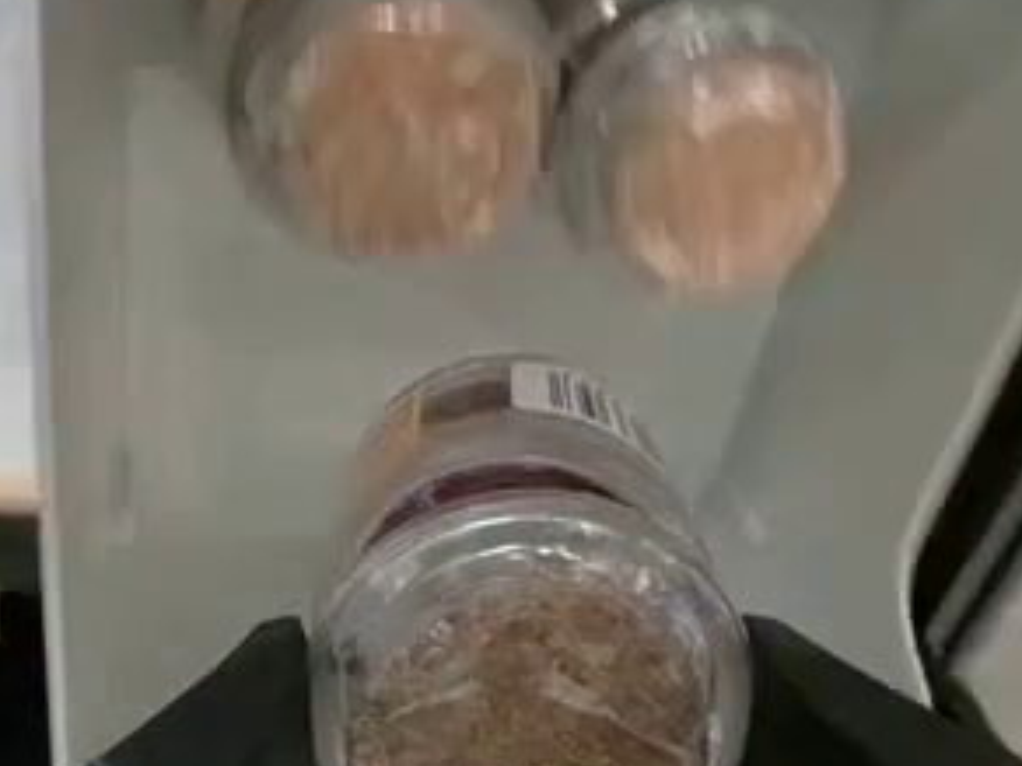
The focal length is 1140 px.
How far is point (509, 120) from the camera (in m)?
0.129
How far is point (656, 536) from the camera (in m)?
0.096
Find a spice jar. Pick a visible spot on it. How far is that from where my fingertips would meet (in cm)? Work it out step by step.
Where the fingertips would meet: at (547, 685), depth ≈ 10.9 cm
Spice jar: at (530, 673), depth ≈ 9.2 cm
Ahead = object depth - fingertip depth = 9.2 - 10.9 = -1.7 cm
Right of the fingertips ≈ -0.3 cm
Down from the fingertips ≈ -0.4 cm
Total distance = √(ahead² + right² + down²) = √((-1.7)² + (-0.3)² + (-0.4)²) = 1.8 cm
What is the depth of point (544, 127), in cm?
13.7
